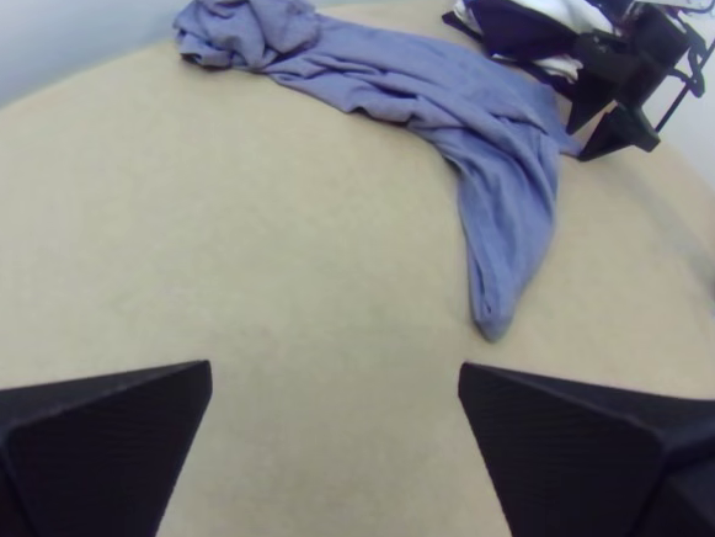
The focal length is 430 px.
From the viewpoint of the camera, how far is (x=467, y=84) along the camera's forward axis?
0.40 metres

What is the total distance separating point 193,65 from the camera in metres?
0.40

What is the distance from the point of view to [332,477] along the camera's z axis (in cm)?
21.7

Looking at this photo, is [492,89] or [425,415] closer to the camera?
[425,415]

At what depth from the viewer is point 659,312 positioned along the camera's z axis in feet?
1.12

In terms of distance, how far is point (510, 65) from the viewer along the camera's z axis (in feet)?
1.80

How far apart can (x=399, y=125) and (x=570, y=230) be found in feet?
0.64

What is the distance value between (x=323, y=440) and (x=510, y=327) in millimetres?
158

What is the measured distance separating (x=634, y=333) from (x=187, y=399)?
0.37 meters

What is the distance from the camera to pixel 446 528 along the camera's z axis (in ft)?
0.69

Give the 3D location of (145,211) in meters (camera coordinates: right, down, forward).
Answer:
(-0.157, -0.043, 0.287)

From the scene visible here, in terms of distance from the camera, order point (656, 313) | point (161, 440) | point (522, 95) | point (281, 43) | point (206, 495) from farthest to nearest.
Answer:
point (522, 95) → point (281, 43) → point (656, 313) → point (206, 495) → point (161, 440)

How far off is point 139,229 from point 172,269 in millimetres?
45

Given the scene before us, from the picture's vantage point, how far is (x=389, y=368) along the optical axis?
0.26 m

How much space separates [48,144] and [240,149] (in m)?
0.19

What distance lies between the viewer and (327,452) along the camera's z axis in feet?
0.73

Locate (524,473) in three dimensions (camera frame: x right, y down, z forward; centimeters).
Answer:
(3.6, 4.3, 7.7)

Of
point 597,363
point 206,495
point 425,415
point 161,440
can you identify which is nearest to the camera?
point 161,440

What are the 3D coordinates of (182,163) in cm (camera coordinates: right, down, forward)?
(-14.2, -8.7, 32.0)

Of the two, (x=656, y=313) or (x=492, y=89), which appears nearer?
(x=656, y=313)

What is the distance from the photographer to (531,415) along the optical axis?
0.253ft

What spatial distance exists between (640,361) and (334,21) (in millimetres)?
480

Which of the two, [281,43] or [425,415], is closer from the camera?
[425,415]
